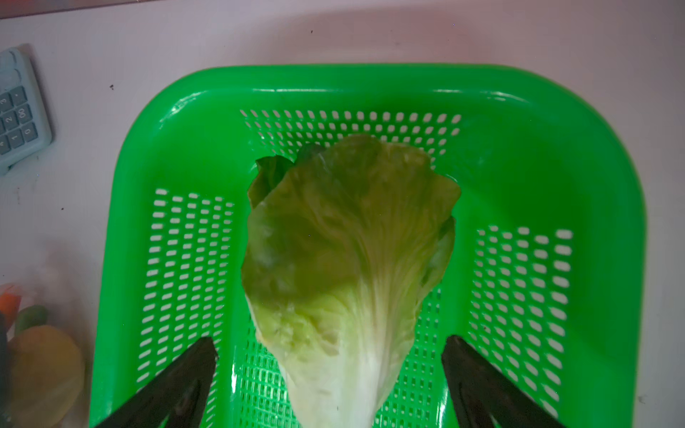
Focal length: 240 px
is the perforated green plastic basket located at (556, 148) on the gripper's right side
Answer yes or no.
yes
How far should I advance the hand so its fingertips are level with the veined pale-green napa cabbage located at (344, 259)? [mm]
29 mm
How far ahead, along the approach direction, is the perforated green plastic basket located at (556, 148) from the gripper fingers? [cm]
4.5 cm
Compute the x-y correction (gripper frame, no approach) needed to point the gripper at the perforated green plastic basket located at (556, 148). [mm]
right 104 mm; up 63 mm
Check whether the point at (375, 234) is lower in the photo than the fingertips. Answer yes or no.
no
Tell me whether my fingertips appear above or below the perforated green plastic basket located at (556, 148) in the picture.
below
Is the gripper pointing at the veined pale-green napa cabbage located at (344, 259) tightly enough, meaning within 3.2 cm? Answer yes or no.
yes
